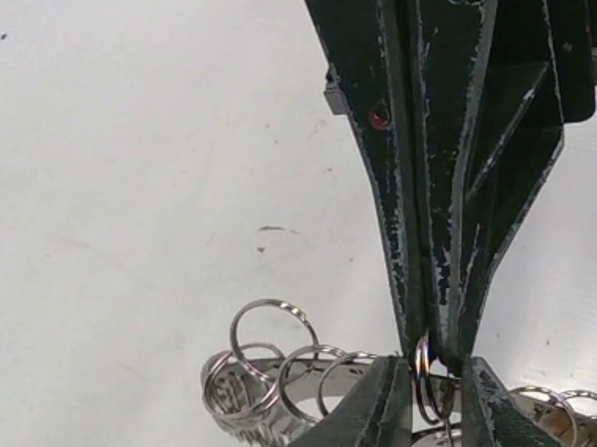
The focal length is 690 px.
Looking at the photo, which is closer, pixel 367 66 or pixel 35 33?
pixel 367 66

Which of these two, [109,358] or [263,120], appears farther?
[263,120]

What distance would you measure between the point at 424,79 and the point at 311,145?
341 mm

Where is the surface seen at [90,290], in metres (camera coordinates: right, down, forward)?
(-0.123, 0.042, 0.448)

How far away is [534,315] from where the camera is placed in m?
0.373

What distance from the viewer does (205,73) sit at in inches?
20.50

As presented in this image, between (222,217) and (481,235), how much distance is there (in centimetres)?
32.5

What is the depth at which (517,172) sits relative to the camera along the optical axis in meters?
0.156

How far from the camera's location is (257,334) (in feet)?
1.336

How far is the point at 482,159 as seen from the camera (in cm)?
14.0

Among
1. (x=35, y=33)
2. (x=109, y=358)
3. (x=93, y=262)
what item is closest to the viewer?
(x=109, y=358)

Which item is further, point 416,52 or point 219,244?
point 219,244

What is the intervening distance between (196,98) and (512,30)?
38.3 cm

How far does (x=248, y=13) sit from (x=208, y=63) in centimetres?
5.3

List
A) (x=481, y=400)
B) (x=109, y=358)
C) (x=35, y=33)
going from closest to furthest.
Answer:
(x=481, y=400), (x=109, y=358), (x=35, y=33)

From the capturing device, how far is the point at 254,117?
1.610 feet

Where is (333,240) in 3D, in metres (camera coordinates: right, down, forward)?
(0.022, 0.010, 0.428)

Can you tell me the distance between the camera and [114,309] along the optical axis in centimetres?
43.7

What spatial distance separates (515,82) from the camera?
0.487ft

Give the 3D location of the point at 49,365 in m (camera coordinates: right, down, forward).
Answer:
(-0.142, 0.084, 0.427)

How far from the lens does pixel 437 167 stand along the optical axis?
0.425 ft

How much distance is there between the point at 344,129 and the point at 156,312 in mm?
167

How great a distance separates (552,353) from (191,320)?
0.211m
